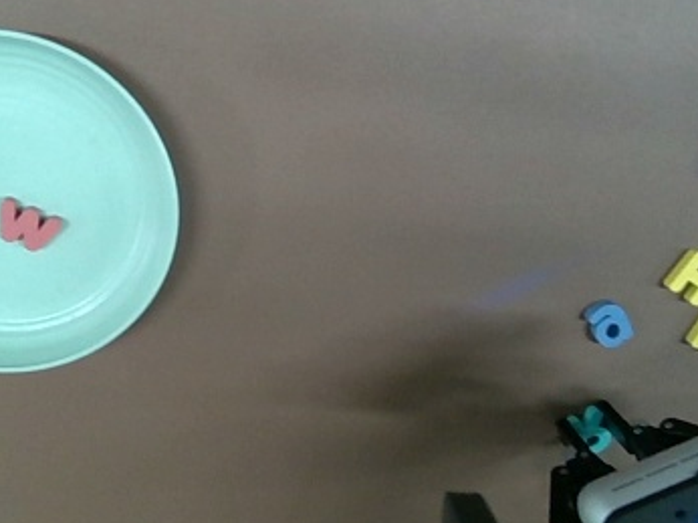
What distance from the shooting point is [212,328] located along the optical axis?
49.5cm

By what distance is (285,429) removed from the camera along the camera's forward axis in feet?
1.753

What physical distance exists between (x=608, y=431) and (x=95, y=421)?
343 mm

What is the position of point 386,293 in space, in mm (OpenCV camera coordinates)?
(23, 21, 513)

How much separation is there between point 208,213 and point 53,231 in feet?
0.301

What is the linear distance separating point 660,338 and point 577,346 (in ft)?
0.200

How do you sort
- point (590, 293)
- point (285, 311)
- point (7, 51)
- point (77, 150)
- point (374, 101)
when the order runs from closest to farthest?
1. point (7, 51)
2. point (77, 150)
3. point (374, 101)
4. point (285, 311)
5. point (590, 293)

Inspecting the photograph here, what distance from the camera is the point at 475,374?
1.806 ft

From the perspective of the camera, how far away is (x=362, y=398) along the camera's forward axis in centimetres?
53.8

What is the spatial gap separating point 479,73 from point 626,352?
231mm

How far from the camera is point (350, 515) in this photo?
22.57 inches

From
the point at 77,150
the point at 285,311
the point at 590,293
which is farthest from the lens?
the point at 590,293

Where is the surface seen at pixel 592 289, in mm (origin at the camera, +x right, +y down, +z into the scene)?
(161, 19, 545)

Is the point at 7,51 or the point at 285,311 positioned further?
the point at 285,311

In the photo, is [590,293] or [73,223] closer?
[73,223]

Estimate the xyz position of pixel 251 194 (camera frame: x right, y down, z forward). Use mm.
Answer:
(-60, -40, 469)

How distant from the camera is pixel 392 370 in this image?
1.756 feet

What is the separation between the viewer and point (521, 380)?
561 mm

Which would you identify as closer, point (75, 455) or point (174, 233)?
point (174, 233)

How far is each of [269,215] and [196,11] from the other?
0.127 metres

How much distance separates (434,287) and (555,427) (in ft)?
0.494

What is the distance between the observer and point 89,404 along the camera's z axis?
49.7 cm

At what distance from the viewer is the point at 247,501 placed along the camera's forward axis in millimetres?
550
